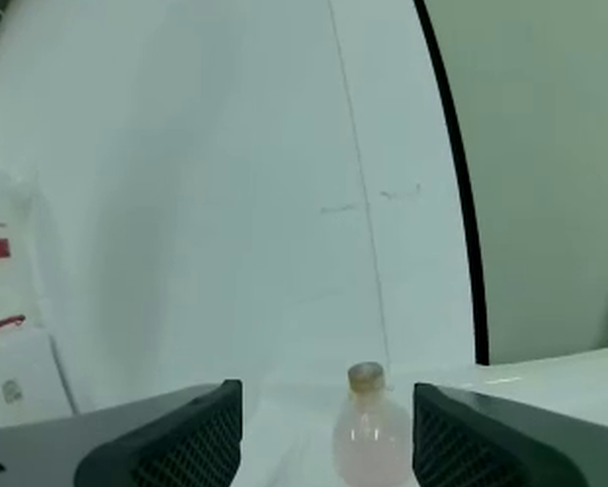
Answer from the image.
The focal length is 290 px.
- The point at <581, 139> and the bottle at <368, 442>: distance? I need it in centimetres. Answer in JSON.
- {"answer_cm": 40.1}
- Measure the straight-line distance from the point at <155, 286> to the point at <231, 22>. I need it in centimetres. Answer in JSON.
- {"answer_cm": 42.8}
- Which has more distance from the camera: the bottle at <368, 442> or the point at <581, 139>? Answer in JSON.
- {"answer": "point at <581, 139>"}
- Which is more close to camera, the point at <581, 175> or the point at <106, 335>? Answer in JSON.
- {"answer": "point at <581, 175>"}
- what's the real distance the point at <286, 356> to the point at <581, 175>
I need it in centimetres. Answer in JSON.
- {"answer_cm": 43.2}
- The point at <286, 356> or the point at <104, 10>, which one's closer? Answer in JSON.
- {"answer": "point at <286, 356>"}
